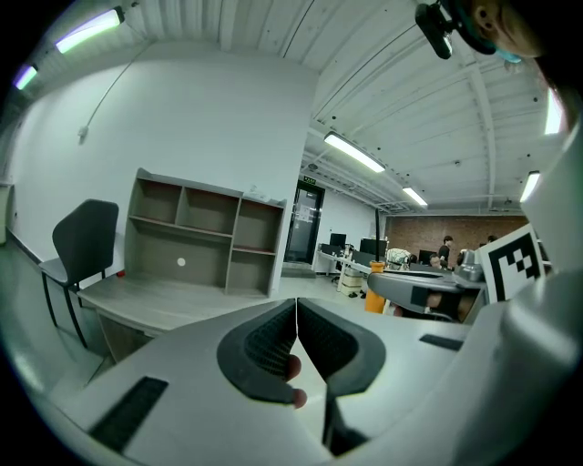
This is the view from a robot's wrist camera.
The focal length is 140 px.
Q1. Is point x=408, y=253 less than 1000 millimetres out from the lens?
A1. No.

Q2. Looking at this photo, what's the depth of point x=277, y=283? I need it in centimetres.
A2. Approximately 93.7 centimetres.

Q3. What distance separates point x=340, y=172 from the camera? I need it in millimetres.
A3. Approximately 2984 millimetres.

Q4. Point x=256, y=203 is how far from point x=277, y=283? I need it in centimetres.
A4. Approximately 56.6 centimetres.

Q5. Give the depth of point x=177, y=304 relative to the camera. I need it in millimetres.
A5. Approximately 469 millimetres.

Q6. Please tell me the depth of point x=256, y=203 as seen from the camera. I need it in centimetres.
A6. Approximately 77.4 centimetres.

